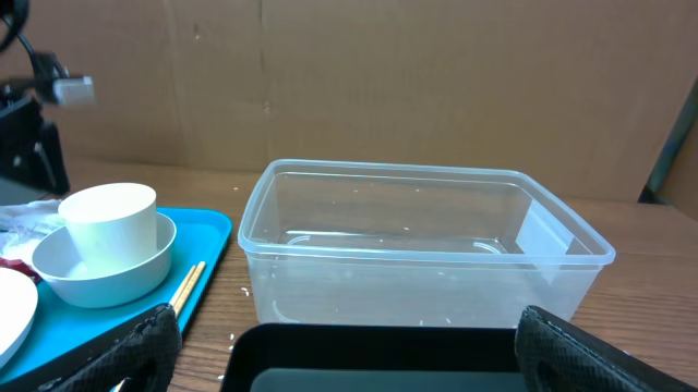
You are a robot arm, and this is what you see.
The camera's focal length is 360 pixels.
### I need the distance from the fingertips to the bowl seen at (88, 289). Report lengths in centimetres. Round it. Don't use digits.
Thirty-two centimetres

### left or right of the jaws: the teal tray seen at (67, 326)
Left

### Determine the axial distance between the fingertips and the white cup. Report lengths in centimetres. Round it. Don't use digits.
Twenty-three centimetres

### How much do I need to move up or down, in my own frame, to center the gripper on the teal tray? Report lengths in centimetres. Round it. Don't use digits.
Down sixteen centimetres

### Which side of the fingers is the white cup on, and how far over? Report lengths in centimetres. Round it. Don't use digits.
Left twenty-four centimetres

